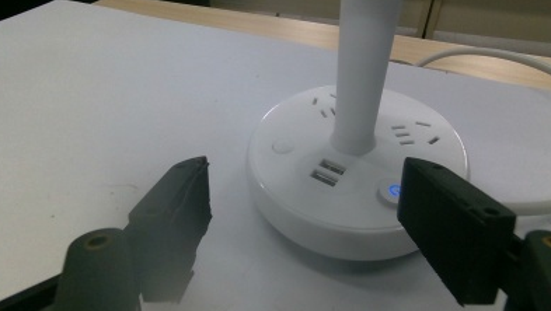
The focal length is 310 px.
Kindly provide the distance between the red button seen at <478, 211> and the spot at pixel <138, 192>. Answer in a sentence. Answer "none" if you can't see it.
none
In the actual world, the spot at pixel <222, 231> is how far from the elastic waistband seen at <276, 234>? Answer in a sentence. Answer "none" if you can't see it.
none
